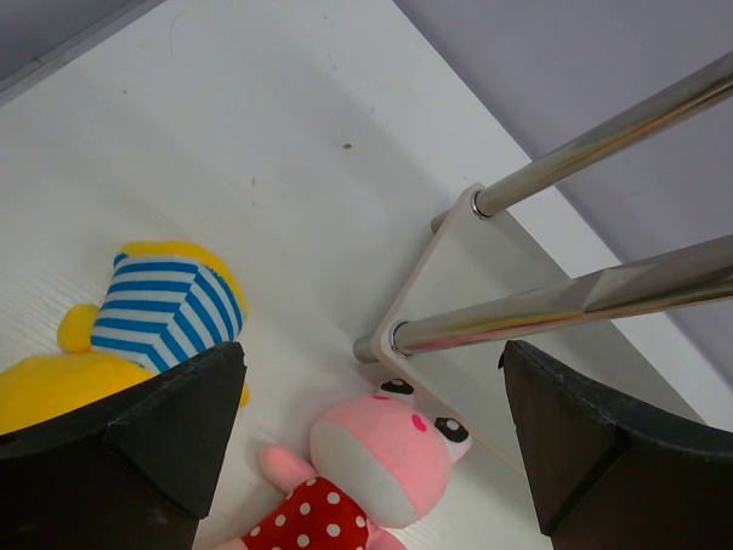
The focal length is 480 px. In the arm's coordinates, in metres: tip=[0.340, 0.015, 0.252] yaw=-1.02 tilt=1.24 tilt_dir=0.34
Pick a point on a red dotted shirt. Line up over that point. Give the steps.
Red dotted shirt: pixel (312, 534)
Going straight down, the gripper lands at: (212, 401)
Error right in the picture ≈ 0.058 m
Error up in the picture ≈ -0.086 m
Picture right, in the arm's axes = (cos(yaw), sin(yaw)) = (cos(-1.02), sin(-1.02)) = (0.523, -0.852)
Picture up, in the arm's axes = (-sin(yaw), cos(yaw)) = (0.852, 0.523)
Move = error right × picture right + error up × picture up = 0.058 × (0.523, -0.852) + (-0.086) × (0.852, 0.523) = (-0.043, -0.094) m
Target = tip + move = (0.340, 0.015) + (-0.043, -0.094) = (0.297, -0.079) m
Length of the move = √((-0.043)² + (-0.094)²) = 0.103 m
Lined up already (within 0.02 m)? 0.103 ≥ 0.02, so no
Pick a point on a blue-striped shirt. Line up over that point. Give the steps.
Blue-striped shirt: pixel (164, 305)
Going straight down, the gripper lands at: (212, 401)
Error right in the picture ≈ -0.048 m
Error up in the picture ≈ 0.046 m
Picture right, in the arm's axes = (cos(yaw), sin(yaw)) = (cos(-1.02), sin(-1.02)) = (0.523, -0.852)
Picture up, in the arm's axes = (-sin(yaw), cos(yaw)) = (0.852, 0.523)
Move = error right × picture right + error up × picture up = -0.048 × (0.523, -0.852) + 0.046 × (0.852, 0.523) = (0.014, 0.065) m
Target = tip + move = (0.340, 0.015) + (0.014, 0.065) = (0.354, 0.080) m
Length of the move = √(0.014² + 0.065²) = 0.066 m
Lined up already (within 0.02 m)? 0.066 ≥ 0.02, so no
